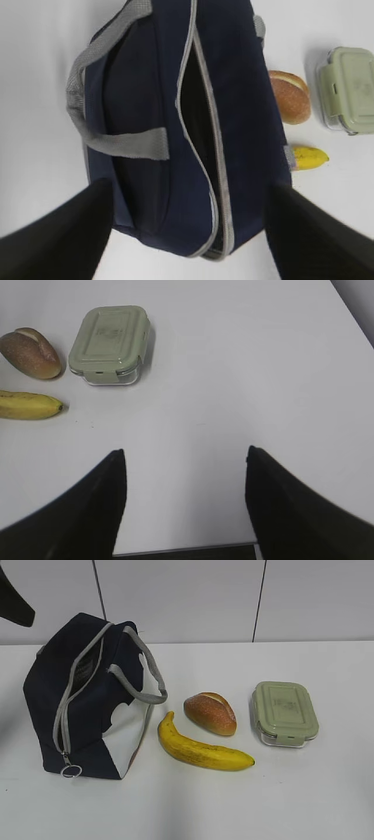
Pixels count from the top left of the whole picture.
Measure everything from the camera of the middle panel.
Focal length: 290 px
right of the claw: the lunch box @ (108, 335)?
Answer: no
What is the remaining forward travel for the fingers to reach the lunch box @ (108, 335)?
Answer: approx. 13.3 in
